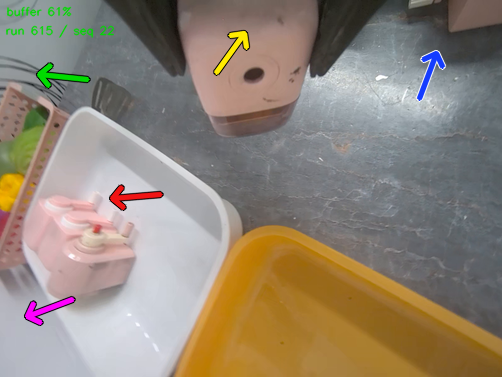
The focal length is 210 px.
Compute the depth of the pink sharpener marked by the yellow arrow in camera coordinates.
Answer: ~0.068 m
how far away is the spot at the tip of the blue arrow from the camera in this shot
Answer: ~0.216 m
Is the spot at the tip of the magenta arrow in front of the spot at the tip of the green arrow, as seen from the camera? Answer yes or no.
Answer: Yes
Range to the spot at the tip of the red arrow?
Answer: ~0.374 m
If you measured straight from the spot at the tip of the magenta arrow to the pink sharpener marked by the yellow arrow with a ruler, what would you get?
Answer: ~0.583 m
